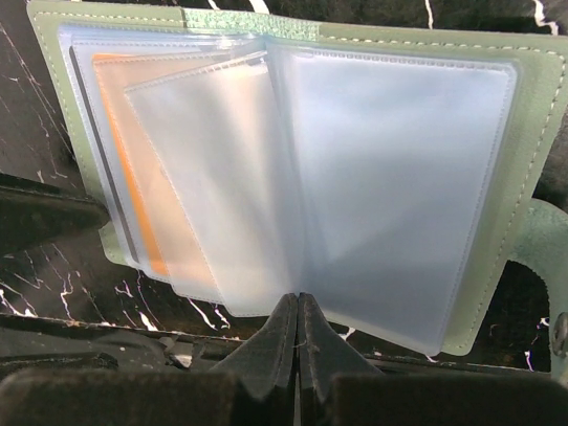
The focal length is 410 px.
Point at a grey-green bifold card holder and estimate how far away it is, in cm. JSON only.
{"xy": [267, 157], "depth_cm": 12.0}
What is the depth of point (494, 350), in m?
0.15
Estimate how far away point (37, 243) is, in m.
0.16
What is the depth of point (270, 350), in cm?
9.3
